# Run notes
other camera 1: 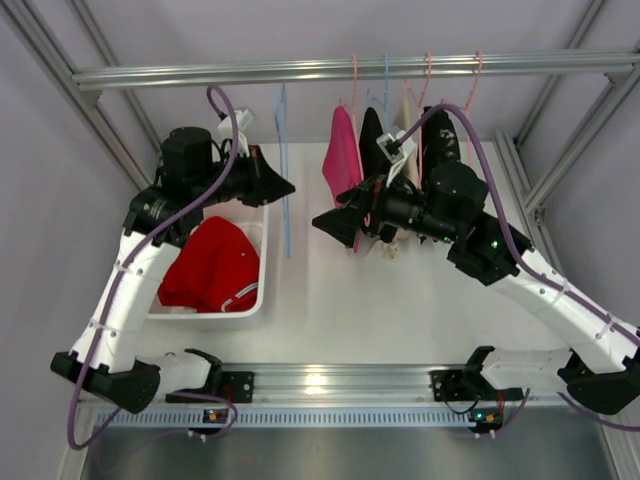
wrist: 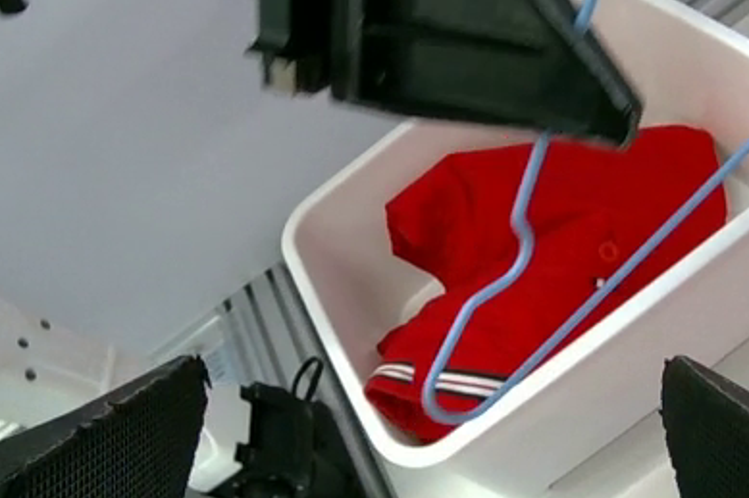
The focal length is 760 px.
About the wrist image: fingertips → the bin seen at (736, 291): 37.6 cm
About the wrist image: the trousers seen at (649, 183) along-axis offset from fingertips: 31.7 cm
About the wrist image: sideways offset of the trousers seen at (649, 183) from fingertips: 15.2 cm right
